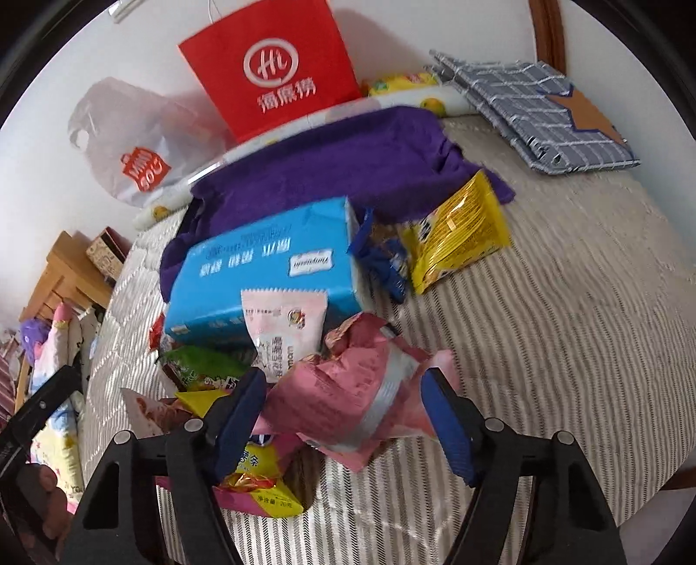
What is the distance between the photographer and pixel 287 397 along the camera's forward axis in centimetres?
10.8

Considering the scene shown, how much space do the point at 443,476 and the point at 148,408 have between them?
16.5 centimetres

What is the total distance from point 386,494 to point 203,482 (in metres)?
0.122

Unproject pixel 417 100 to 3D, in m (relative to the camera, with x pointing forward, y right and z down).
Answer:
(0.298, 0.108, -0.297)

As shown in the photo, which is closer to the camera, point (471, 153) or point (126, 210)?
point (471, 153)

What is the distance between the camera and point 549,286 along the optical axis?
0.160 metres

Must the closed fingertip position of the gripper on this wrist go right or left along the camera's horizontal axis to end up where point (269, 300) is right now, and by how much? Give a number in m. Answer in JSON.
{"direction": "left", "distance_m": 0.043}

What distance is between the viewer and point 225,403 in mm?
82

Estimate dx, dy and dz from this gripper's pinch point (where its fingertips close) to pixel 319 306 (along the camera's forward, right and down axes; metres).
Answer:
(0.015, -0.014, -0.034)

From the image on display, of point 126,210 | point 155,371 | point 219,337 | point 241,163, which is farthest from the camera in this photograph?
point 126,210

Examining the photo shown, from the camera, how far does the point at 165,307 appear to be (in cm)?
28.0

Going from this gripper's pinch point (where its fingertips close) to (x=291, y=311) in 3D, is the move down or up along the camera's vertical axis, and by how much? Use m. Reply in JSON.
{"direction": "up", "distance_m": 0.032}

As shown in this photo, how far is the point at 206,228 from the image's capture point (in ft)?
1.043

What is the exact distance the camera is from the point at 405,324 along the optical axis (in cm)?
18.1

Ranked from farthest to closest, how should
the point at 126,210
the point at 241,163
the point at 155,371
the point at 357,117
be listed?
the point at 126,210 → the point at 241,163 → the point at 357,117 → the point at 155,371

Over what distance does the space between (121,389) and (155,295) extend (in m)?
0.267

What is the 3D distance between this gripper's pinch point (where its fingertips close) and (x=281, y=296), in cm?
5.7

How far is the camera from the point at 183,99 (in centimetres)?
35.6

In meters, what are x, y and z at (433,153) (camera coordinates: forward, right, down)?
(0.229, 0.090, -0.151)

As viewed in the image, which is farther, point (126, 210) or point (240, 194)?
point (126, 210)

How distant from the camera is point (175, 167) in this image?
0.355 m

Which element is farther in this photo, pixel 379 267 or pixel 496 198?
pixel 496 198

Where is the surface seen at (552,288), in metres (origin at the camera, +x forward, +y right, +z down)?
(0.159, 0.159, -0.011)

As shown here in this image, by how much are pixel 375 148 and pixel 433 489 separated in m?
0.355

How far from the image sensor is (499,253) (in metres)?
0.187

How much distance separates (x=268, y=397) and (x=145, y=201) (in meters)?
0.514

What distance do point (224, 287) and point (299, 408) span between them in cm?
10.3
